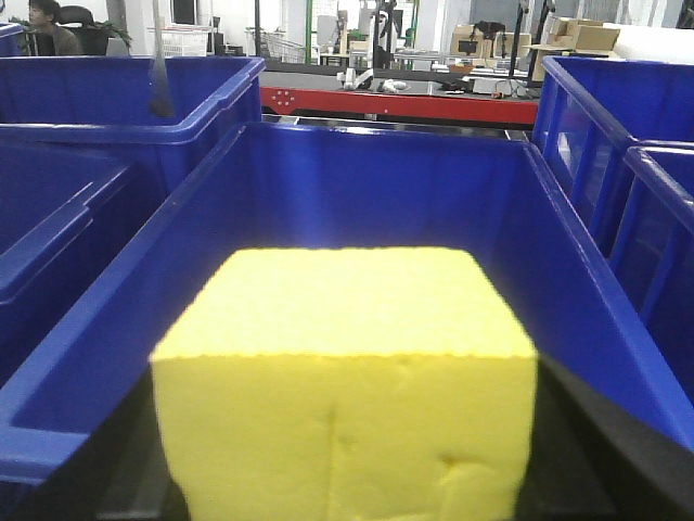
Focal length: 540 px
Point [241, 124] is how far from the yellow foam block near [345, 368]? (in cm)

60.1 cm

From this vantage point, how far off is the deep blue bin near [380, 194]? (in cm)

That's 66.8 cm.

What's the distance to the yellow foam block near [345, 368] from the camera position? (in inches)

Depth: 2.9 in.

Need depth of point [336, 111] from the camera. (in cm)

Maybe 177.2 cm.

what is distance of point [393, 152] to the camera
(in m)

I'd estimate 0.644 m.

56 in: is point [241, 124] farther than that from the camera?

no

